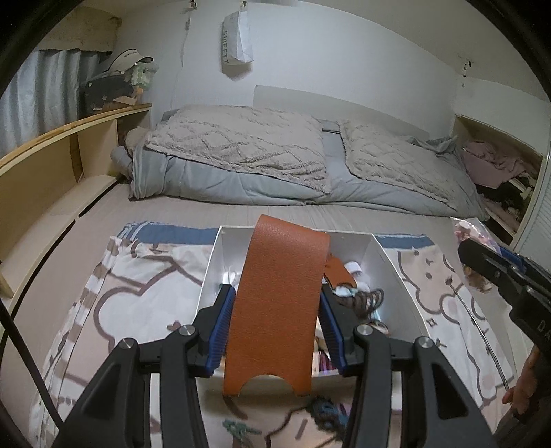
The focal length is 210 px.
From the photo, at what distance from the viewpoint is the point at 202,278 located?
0.40 metres

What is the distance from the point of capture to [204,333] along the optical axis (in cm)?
7.6

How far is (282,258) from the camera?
11.2cm

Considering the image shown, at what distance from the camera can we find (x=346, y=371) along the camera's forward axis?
6.3 centimetres

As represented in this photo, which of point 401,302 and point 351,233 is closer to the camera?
point 401,302

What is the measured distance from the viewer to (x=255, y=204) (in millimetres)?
695

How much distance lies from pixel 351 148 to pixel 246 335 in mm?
921

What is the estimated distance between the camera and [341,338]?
7.3cm

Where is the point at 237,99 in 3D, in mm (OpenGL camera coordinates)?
(-178, 673, -877)

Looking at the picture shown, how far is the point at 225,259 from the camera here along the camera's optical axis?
410 millimetres

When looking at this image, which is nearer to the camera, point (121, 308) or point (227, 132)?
point (121, 308)

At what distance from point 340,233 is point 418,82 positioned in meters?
1.27

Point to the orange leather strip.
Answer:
[275,303]

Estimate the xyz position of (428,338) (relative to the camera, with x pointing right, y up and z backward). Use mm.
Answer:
(62, -41, -61)

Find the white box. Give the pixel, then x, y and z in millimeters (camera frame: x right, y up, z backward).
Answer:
[386, 263], at (202, -48, -340)

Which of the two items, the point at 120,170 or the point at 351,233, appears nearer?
the point at 351,233

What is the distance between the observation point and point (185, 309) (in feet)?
1.10

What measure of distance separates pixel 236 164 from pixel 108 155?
0.57 m

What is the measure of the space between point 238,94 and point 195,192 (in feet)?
1.97
